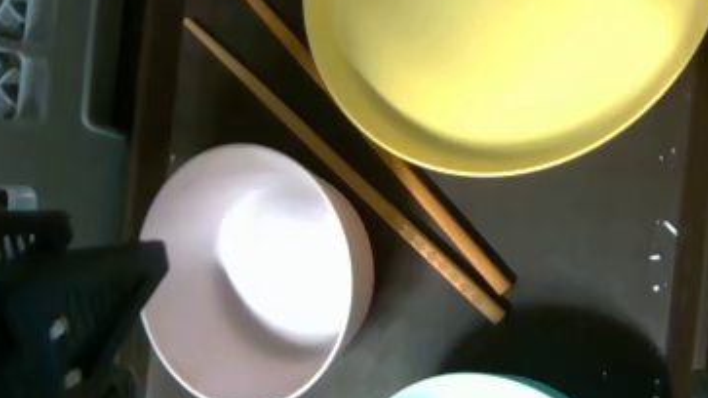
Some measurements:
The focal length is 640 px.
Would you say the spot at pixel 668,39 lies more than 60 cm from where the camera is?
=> Nope
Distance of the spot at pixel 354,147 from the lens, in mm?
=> 315 mm
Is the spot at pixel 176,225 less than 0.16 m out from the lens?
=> Nope
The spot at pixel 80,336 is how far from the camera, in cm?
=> 22.6 cm
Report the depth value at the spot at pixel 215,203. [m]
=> 0.333 m
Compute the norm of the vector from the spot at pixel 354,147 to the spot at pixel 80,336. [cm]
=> 14.9 cm
